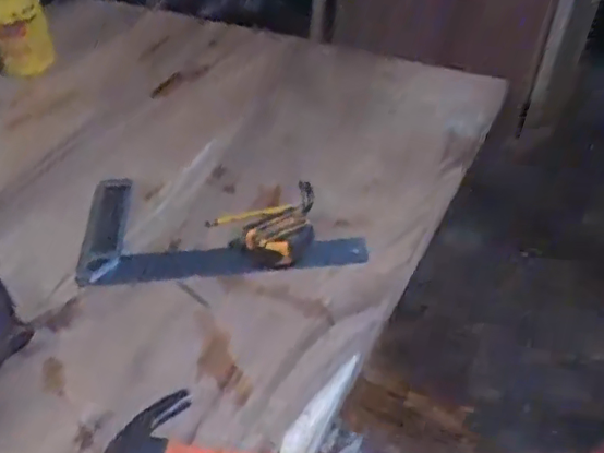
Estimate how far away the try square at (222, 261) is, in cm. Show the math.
Edges: (79, 256), (365, 240)
True size: about 36.5 cm
Apparent size = sqrt((365 - 79)^2 + (256 - 240)^2) = 286 px
Focal length: about 620 px
Depth = focal length * true size / apparent size = 620 * 36.5 / 286 = 79.1 cm
